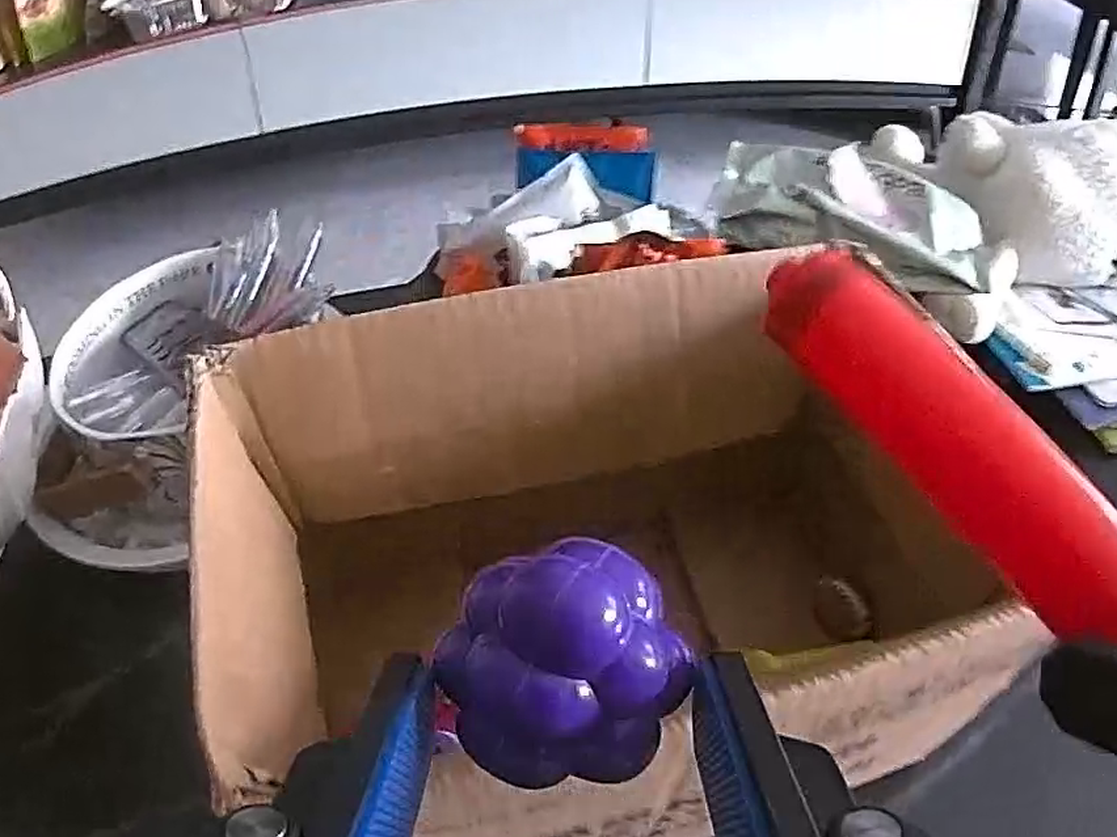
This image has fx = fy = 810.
**After a left-right mirror of this image, would the part of the cardboard box at column 379, row 453 sit in the right or left half?**
right

**Looking from the camera, should the label 'the purple grape toy is on the left of the red tube' be rejected?**
no

**In standard image pixel coordinates, would the check x(the red tube) < x(the purple grape toy) pass?**
no

